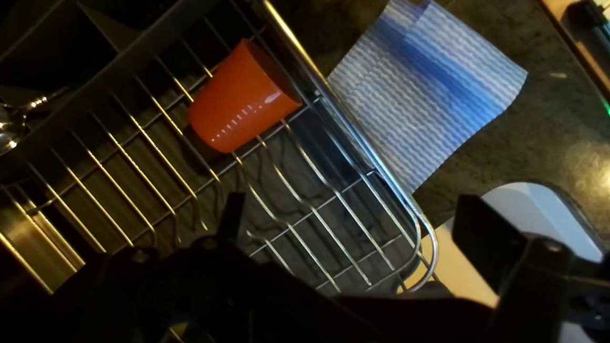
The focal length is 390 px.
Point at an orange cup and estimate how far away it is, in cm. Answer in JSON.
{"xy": [244, 99], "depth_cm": 31.6}
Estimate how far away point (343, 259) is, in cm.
41.2
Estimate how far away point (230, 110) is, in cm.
32.3
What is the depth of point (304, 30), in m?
0.42
